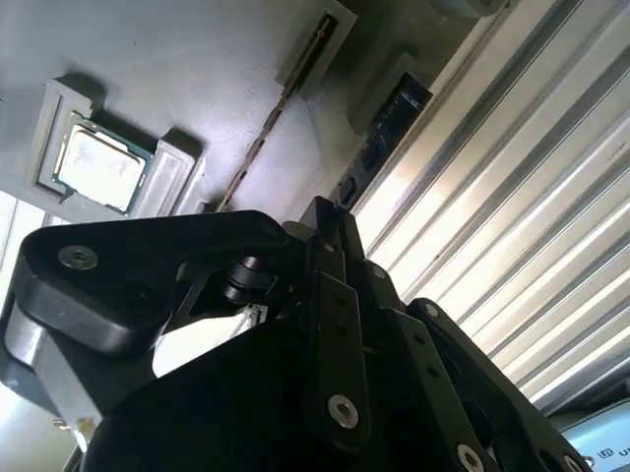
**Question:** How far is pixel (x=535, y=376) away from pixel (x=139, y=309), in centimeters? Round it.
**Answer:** 29 cm

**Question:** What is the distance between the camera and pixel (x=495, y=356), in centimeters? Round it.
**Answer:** 26 cm

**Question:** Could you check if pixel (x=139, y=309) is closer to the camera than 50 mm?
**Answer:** nope

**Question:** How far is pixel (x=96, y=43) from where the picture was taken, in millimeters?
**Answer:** 158 mm

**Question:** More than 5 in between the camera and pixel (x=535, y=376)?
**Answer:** yep

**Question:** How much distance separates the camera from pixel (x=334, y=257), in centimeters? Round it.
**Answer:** 11 cm

